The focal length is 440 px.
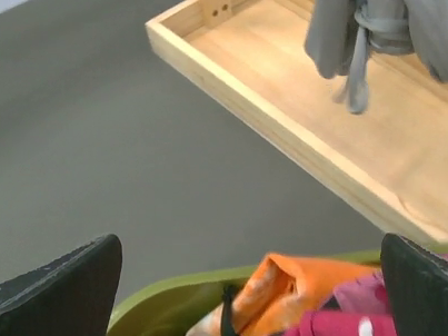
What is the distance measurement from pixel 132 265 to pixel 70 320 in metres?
0.389

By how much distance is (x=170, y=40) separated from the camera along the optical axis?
25.26 inches

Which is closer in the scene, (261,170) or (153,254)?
(153,254)

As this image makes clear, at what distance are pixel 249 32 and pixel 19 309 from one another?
0.668 m

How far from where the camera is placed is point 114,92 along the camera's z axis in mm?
653

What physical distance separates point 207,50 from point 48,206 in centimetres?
32.8

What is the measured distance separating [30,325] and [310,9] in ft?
2.280

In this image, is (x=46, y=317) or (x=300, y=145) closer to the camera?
(x=46, y=317)

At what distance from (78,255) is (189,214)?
399 mm

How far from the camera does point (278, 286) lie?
0.886ft

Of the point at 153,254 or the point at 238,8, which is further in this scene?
the point at 238,8

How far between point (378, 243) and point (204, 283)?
0.258 m

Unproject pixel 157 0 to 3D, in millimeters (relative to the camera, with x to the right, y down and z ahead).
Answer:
(-115, -292, 784)

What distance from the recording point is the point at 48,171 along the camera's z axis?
1.898ft

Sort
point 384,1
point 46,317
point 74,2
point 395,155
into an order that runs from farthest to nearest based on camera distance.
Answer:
point 74,2
point 395,155
point 384,1
point 46,317

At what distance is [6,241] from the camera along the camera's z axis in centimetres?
52.3

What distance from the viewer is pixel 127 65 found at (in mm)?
688

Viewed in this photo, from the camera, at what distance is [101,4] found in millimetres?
790

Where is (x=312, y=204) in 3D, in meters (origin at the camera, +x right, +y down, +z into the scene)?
(0.106, 0.044, 0.511)

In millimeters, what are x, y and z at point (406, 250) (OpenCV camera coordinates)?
(53, 24, 122)

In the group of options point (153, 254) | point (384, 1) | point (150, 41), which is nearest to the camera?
point (384, 1)

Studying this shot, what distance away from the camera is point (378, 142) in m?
0.553

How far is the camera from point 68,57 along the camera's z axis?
2.331 feet
